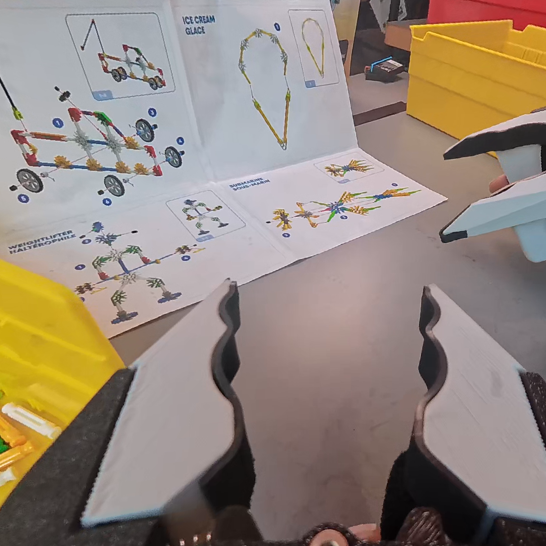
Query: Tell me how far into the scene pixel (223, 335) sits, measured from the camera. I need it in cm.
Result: 10.5
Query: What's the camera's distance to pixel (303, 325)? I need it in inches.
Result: 9.6
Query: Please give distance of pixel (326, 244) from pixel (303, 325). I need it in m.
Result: 0.095
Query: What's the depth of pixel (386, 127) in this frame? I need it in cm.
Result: 51.6
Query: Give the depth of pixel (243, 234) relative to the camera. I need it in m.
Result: 0.329
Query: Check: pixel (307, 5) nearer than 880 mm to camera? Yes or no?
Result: Yes.
